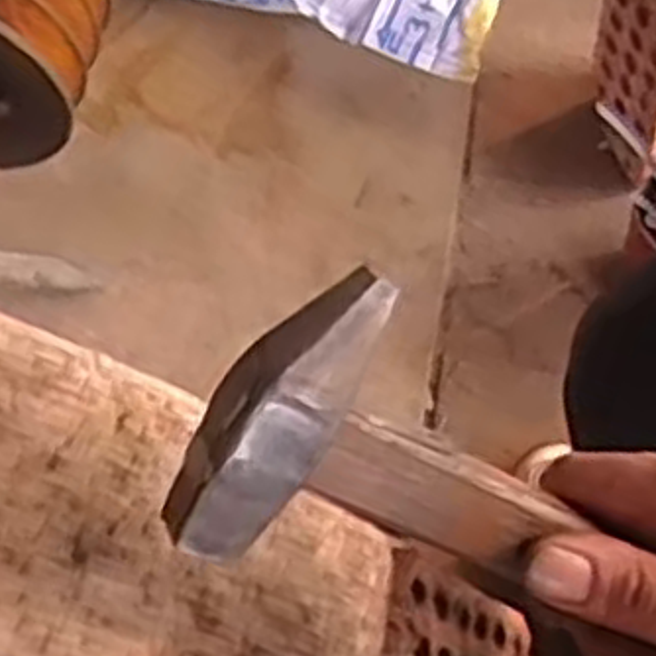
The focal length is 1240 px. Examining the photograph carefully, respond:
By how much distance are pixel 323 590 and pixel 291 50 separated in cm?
68.9

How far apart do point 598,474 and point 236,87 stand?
29.42 inches

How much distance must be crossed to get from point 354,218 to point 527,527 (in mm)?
690

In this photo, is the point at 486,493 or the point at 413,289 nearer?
the point at 486,493

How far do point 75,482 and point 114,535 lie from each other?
20 millimetres

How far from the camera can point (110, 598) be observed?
359mm

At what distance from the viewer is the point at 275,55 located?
1052 millimetres

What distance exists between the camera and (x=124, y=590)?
36.3cm

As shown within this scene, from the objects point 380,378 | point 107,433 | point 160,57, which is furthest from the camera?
point 160,57

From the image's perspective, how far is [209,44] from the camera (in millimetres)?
1067

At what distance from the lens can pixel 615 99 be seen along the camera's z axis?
0.962 metres

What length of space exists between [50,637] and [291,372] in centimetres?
10.0

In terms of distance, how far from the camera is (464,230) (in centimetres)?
100.9

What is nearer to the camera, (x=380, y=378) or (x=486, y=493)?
(x=486, y=493)

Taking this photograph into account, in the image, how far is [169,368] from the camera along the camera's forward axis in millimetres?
989

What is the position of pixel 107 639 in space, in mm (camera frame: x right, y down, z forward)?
(-61, 86, 357)

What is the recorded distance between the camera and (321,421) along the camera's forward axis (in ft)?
1.041

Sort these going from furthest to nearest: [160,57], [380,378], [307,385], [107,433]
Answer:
1. [160,57]
2. [380,378]
3. [107,433]
4. [307,385]

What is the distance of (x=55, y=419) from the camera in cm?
35.4

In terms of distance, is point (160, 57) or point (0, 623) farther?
point (160, 57)

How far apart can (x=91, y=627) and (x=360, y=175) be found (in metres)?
0.718

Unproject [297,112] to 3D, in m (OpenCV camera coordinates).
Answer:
(-0.026, -0.184, 1.048)

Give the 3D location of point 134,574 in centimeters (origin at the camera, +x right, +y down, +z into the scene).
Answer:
(-5.5, 7.0, 36.6)
